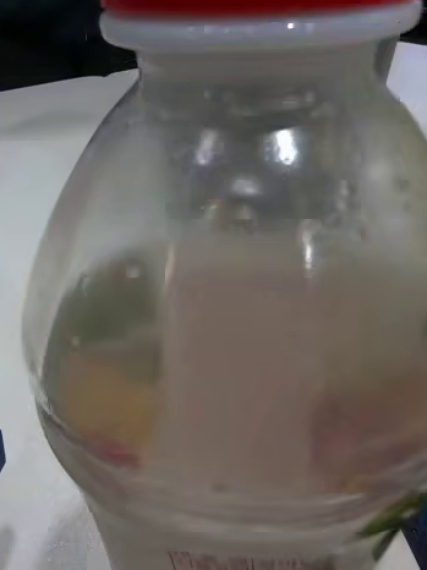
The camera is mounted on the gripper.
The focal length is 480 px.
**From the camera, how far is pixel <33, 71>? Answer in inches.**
It's 37.5 in away.

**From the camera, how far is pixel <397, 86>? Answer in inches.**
It's 28.7 in away.

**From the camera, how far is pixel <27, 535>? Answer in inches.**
It's 7.4 in away.

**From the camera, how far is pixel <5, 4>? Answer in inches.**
It's 33.3 in away.

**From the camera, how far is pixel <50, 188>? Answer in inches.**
It's 18.9 in away.

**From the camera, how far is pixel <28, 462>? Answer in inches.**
It's 8.6 in away.

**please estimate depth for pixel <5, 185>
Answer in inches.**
Maybe 19.2 in.

